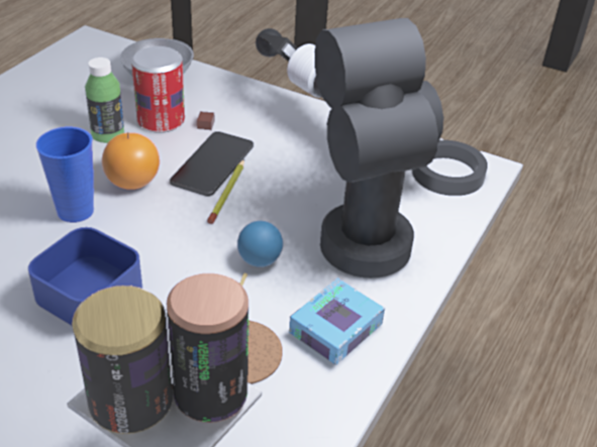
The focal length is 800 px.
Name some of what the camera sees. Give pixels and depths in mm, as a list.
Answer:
- block (205, 120): 1208 mm
- box (336, 321): 890 mm
- tray (81, 270): 966 mm
- can (124, 358): 610 mm

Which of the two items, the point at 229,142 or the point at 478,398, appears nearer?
the point at 229,142

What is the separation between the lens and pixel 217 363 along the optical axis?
2.088 feet

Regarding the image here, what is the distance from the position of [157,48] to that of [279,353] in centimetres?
53.4

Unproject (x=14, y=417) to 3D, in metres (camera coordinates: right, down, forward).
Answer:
(-0.288, 0.197, 0.803)

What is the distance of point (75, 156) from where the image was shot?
964 mm

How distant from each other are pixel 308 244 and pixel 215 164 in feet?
0.663

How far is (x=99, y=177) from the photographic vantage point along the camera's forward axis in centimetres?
111.5

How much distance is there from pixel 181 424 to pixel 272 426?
0.150 m

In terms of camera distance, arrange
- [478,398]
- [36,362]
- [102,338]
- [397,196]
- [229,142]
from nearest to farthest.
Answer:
[102,338] < [36,362] < [397,196] < [229,142] < [478,398]

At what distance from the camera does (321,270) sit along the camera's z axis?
0.992 m

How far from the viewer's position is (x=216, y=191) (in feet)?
3.609

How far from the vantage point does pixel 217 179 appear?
3.645 feet

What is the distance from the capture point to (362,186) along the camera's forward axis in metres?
0.926

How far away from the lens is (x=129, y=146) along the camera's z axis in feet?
3.455

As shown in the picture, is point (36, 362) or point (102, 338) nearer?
point (102, 338)

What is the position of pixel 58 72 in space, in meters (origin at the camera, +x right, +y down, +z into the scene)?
(-0.403, -0.254, 1.331)

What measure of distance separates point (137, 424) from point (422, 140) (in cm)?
43.5
